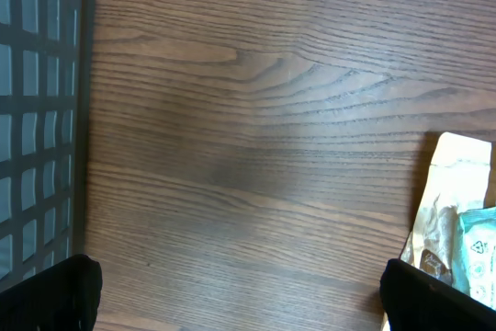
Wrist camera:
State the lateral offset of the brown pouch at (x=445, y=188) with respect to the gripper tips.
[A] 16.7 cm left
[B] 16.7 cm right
[B]
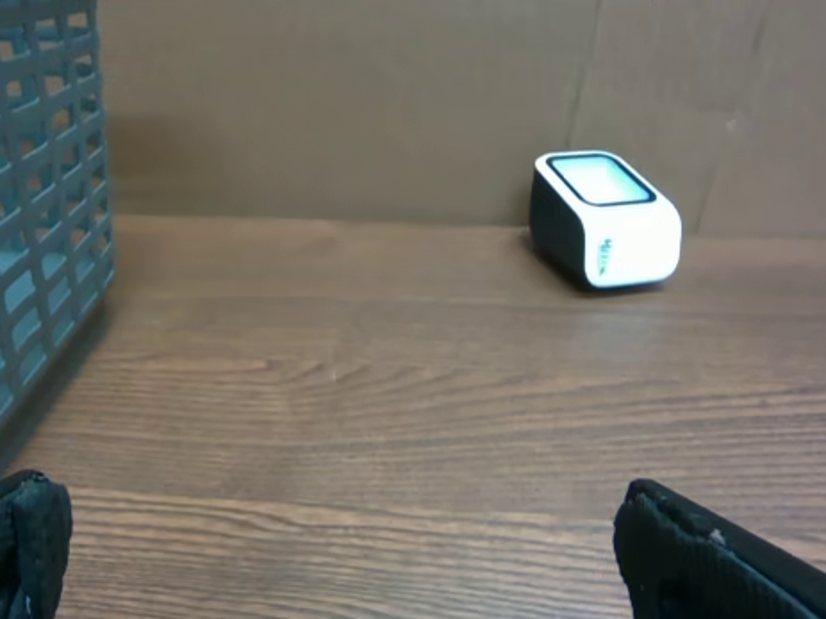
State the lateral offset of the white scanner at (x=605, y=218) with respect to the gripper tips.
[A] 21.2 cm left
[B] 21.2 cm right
[B]
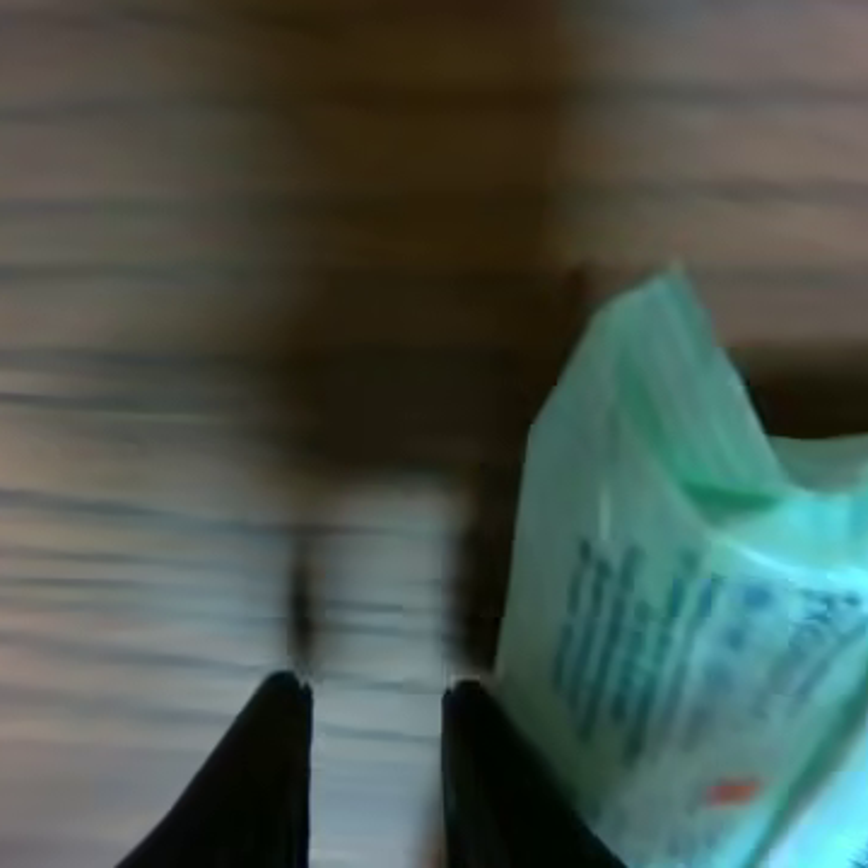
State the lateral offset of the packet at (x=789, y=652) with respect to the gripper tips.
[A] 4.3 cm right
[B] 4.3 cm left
[A]
